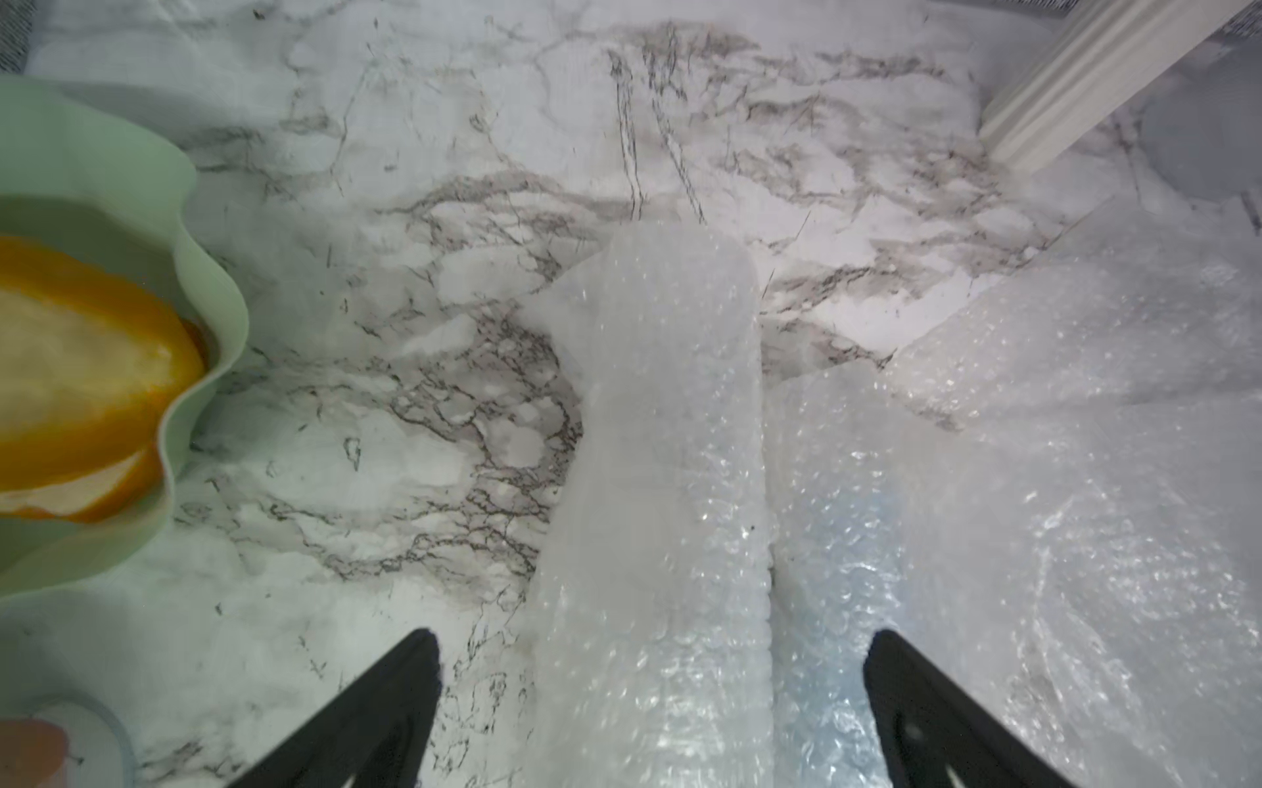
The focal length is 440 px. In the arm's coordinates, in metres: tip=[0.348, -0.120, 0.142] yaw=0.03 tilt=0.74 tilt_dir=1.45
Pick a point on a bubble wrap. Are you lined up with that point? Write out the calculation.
Bubble wrap: at (651, 586)
Spot straight below the gripper: (624, 608)
Offset right in the picture ~ 0.009 m
Offset up in the picture ~ 0.006 m
Picture right, in the arm's axes = (cos(yaw), sin(yaw)) = (cos(0.03), sin(0.03)) = (1.000, 0.030)
Picture up, in the arm's axes = (-sin(yaw), cos(yaw)) = (-0.030, 1.000)
Move = offset right * picture right + offset up * picture up = 0.009 * (1.000, 0.030) + 0.006 * (-0.030, 1.000) = (0.009, 0.006) m
Target = tip + move = (0.348, -0.120) + (0.009, 0.006) = (0.357, -0.114) m
Distance to move = sqrt(0.009**2 + 0.006**2) = 0.011 m
Lined up (within 0.02 m)? 0.011 < 0.02, so yes
